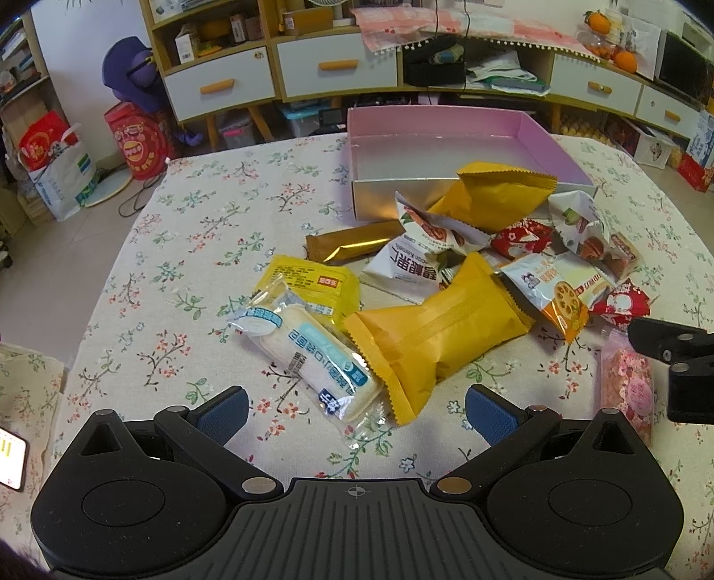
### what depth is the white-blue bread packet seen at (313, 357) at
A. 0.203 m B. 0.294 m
A

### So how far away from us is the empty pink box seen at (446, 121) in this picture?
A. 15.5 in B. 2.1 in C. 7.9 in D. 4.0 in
A

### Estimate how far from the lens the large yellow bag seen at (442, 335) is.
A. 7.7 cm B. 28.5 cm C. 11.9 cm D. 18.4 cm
D

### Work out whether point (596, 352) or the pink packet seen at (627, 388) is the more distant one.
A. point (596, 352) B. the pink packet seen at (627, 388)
A

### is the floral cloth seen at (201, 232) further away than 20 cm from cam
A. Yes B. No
A

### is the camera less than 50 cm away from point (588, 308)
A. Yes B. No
A

